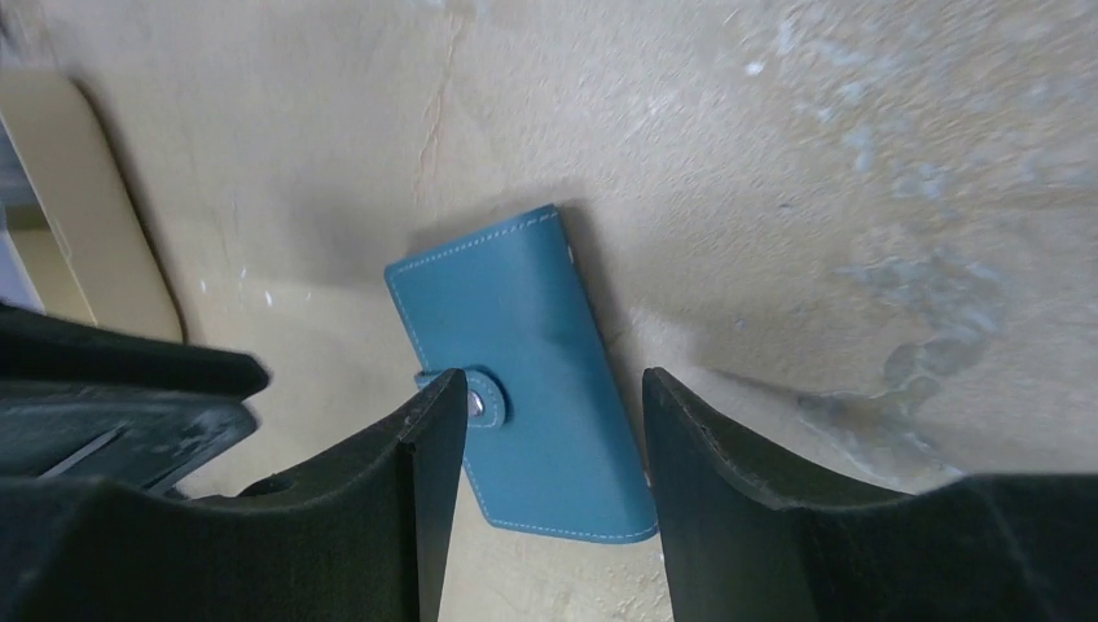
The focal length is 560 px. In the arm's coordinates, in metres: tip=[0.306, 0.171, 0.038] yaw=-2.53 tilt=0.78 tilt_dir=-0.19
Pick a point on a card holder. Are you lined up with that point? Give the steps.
Card holder: pixel (490, 301)
Spot straight below the gripper: (584, 357)
Gap right in the image ≈ -0.031 m
Gap up in the image ≈ 0.012 m
Image right, in the arm's axes = (cos(yaw), sin(yaw)) = (cos(-2.53), sin(-2.53)) = (-0.819, -0.574)
Image up, in the arm's axes = (-sin(yaw), cos(yaw)) = (0.574, -0.819)
Move = gap right × image right + gap up × image up = -0.031 × (-0.819, -0.574) + 0.012 × (0.574, -0.819) = (0.032, 0.008) m
New position = tip + move = (0.306, 0.171) + (0.032, 0.008) = (0.338, 0.179) m
Distance to move = √(0.032² + 0.008²) = 0.033 m
Lined up (within 0.02 m)? 0.033 ≥ 0.02, so no
